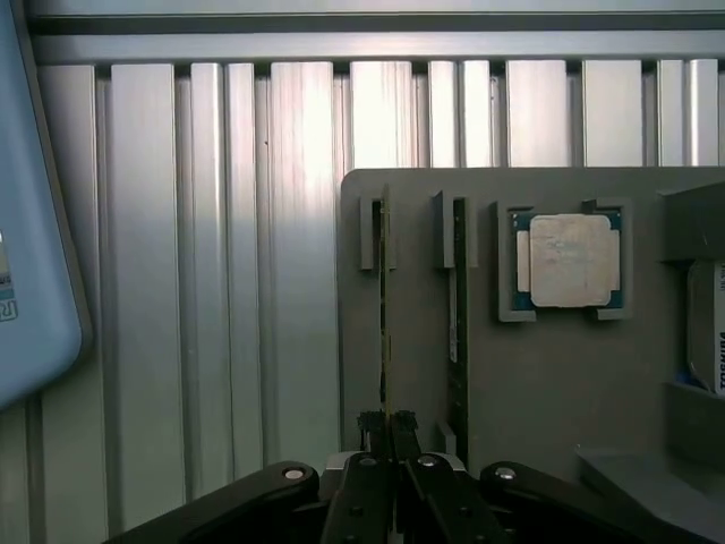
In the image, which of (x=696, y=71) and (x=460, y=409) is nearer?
(x=460, y=409)

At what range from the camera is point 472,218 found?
19.5 cm

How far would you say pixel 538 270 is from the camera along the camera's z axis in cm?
20.5

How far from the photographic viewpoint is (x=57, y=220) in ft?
0.64

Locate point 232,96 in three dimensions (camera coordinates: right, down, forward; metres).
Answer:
(-0.065, -0.091, 0.225)

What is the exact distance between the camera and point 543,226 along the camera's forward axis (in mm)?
205

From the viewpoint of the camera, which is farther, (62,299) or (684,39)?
(684,39)

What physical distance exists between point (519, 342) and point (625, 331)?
0.05 metres

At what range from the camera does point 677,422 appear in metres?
0.21

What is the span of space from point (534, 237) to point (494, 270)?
23 millimetres

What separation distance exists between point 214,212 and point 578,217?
0.17 meters

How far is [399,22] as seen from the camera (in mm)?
227

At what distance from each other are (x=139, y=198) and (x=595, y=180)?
22.8 centimetres

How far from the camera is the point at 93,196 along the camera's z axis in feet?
0.72

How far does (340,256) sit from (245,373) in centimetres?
7.6

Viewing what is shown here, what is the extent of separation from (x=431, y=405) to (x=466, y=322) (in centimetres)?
5.0

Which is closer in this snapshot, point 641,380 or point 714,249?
point 714,249

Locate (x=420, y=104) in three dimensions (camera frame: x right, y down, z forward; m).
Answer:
(0.031, -0.089, 0.229)

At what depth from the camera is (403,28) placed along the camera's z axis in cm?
22.9

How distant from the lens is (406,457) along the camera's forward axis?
111mm

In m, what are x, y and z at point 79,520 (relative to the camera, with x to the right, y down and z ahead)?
(-0.142, 0.122, 0.222)
